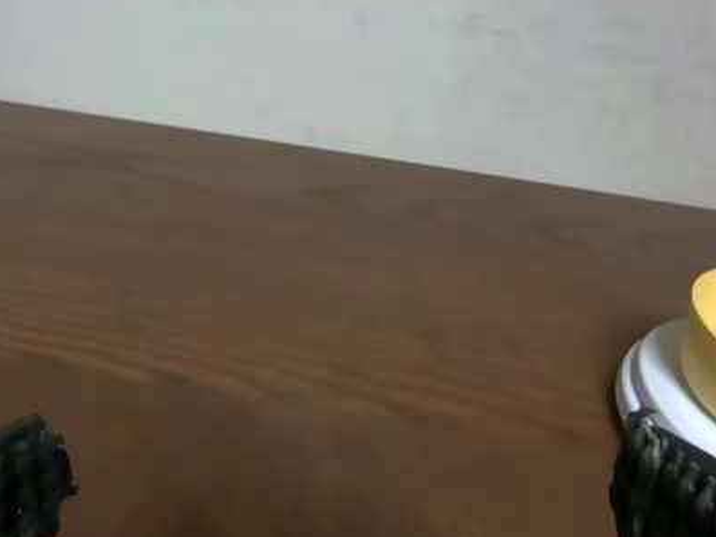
Which is the closer of the two, pixel (554, 391) or pixel (145, 8)? Reply in plain English.
For pixel (554, 391) versus pixel (145, 8), closer to the camera is pixel (554, 391).
Depth order question: does pixel (326, 120) come after pixel (326, 259) going away from the camera? Return a boolean.
true
What's the camera's distance to pixel (306, 156)? Roughly is fine. Reply in plain English.
Seen from the camera, pixel (306, 156) lies at a depth of 0.58 m.
Say whether pixel (521, 76) is located less than 0.31 m from the camera that shot this. Return a boolean.
false
What's the range from the camera to pixel (613, 6)? Roughly is fine. Reply in plain English.
The distance from the camera to pixel (613, 6) is 0.52 m.
